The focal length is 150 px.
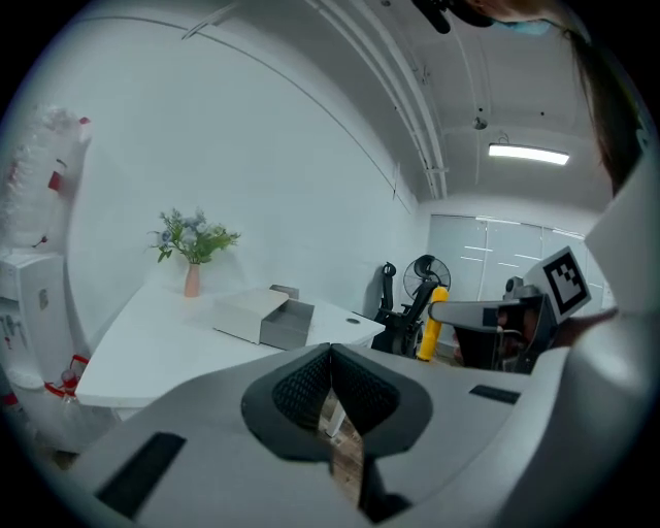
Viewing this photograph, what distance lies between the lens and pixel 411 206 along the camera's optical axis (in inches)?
99.08

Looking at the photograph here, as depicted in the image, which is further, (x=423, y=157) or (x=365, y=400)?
(x=423, y=157)

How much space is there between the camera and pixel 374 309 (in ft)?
6.371

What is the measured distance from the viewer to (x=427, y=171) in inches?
76.52

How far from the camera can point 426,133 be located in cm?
140.3

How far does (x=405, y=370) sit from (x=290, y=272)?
3.166 feet

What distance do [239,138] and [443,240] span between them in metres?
3.108

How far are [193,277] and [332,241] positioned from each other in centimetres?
94.0

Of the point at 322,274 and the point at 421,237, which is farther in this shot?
the point at 421,237

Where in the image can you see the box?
(287,324)

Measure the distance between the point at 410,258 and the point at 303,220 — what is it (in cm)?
243.1

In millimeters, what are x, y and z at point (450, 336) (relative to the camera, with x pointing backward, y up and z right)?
(-2101, -1219, 2018)

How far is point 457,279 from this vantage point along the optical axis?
2.199 metres

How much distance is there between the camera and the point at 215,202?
2.021 ft

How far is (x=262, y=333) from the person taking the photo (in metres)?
0.350

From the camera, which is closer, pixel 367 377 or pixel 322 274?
pixel 367 377

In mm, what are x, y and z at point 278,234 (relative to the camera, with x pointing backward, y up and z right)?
(-889, 177, -303)

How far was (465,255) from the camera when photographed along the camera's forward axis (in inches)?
85.19
